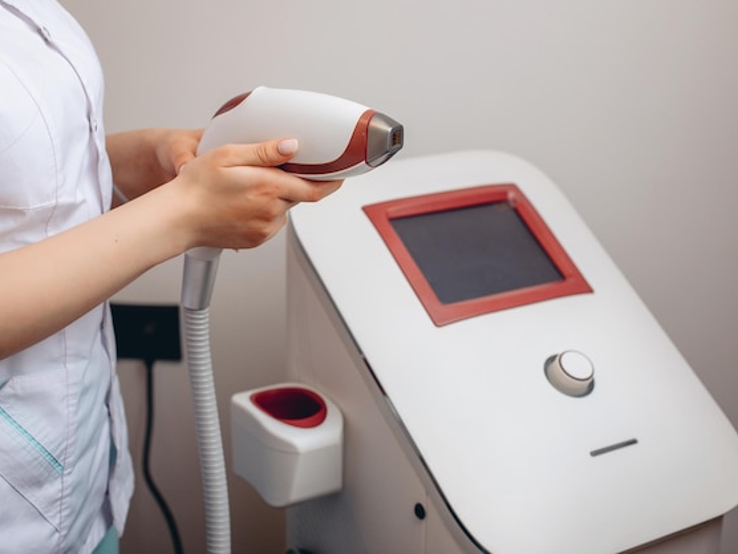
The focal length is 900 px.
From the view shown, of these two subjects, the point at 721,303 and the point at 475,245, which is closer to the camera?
the point at 475,245

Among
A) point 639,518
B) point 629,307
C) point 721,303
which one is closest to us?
point 639,518

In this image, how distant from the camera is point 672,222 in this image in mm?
1491

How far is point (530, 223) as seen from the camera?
1127 millimetres

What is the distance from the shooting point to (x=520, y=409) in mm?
922

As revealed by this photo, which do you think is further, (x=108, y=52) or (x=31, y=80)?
(x=108, y=52)

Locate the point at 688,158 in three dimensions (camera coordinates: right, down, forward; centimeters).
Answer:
(52, -19, 146)

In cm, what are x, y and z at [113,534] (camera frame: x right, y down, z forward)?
(-29, 29, 103)

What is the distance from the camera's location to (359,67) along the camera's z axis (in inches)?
52.6

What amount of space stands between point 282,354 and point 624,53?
72 cm

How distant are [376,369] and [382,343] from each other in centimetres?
3

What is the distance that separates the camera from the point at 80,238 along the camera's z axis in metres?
0.71

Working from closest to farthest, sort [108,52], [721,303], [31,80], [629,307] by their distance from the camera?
[31,80]
[629,307]
[108,52]
[721,303]

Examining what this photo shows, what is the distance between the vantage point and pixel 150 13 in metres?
1.27

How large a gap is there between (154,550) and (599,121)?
1038 mm

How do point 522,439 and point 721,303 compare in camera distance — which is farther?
point 721,303

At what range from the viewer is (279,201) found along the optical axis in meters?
0.78

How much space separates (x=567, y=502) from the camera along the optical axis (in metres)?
0.87

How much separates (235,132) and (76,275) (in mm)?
212

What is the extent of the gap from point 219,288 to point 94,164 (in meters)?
0.56

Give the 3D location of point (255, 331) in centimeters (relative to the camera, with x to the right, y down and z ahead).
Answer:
(-18, 9, 145)

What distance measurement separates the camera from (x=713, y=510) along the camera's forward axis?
0.94 metres

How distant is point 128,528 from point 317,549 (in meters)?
0.54
